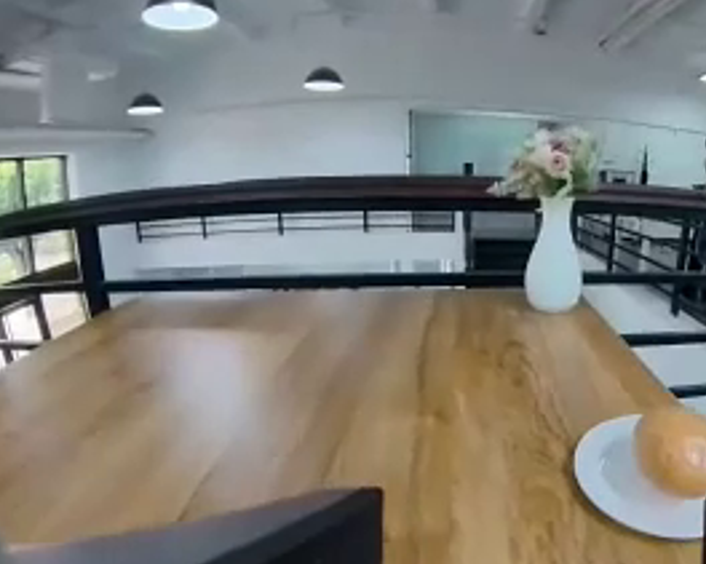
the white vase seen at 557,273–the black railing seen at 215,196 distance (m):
0.78
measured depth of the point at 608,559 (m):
0.19
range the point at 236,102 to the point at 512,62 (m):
4.46
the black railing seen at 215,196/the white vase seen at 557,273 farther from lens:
black railing
